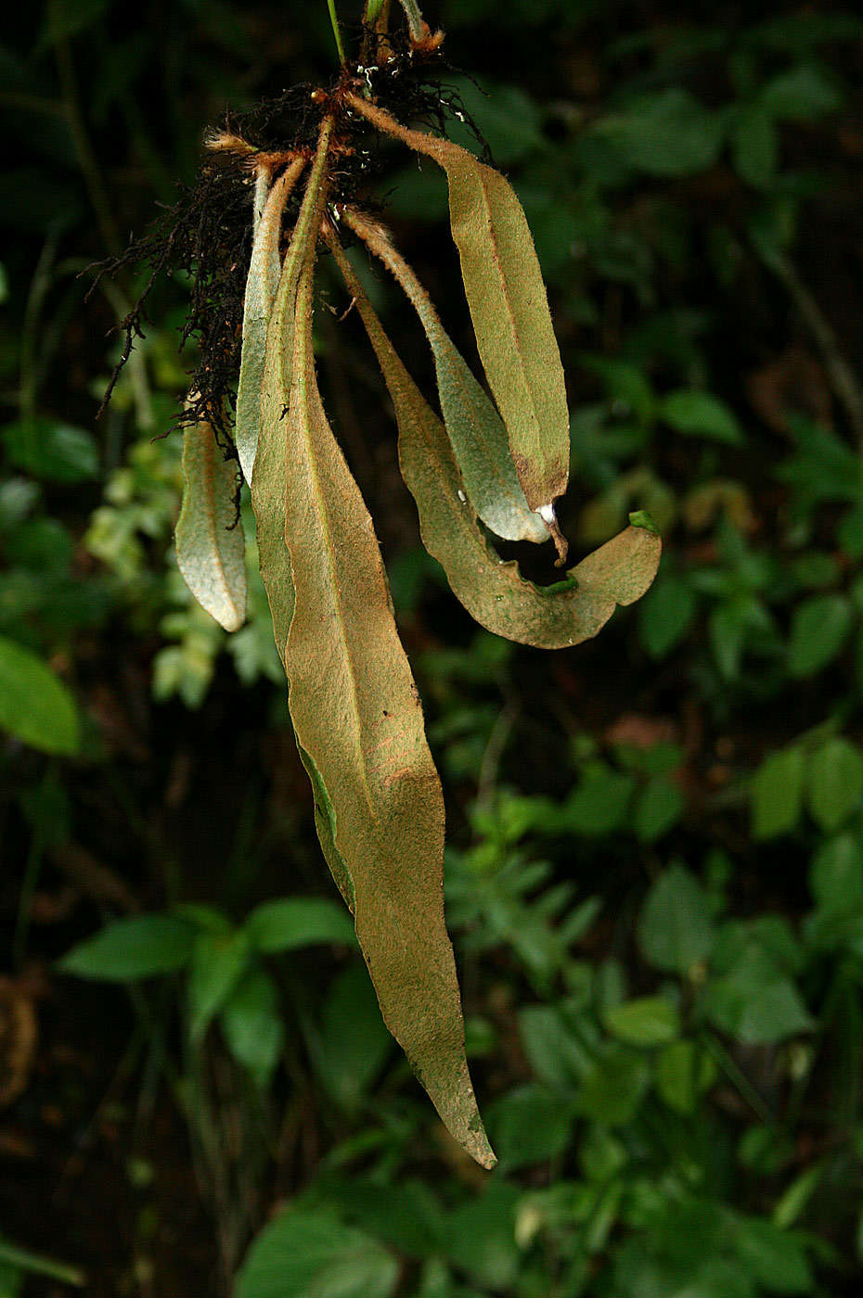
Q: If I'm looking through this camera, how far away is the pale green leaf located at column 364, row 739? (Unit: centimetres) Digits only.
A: 31.6
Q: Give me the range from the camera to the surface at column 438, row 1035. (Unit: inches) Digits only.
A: 12.0
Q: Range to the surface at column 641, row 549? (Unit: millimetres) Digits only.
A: 356
